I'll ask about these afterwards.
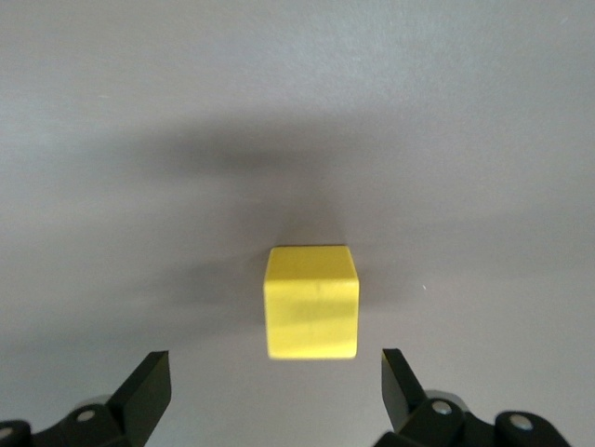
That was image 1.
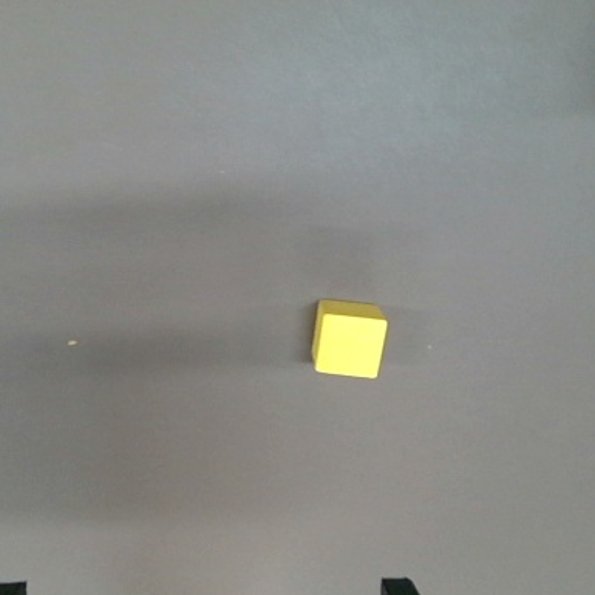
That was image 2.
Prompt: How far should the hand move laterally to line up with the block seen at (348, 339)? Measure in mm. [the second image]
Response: right: 96

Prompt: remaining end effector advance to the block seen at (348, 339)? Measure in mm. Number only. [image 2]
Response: 320

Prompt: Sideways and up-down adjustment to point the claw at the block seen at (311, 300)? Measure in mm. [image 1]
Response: right: 17 and up: 16

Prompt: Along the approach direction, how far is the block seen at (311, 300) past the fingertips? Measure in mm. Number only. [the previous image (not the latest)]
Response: 28

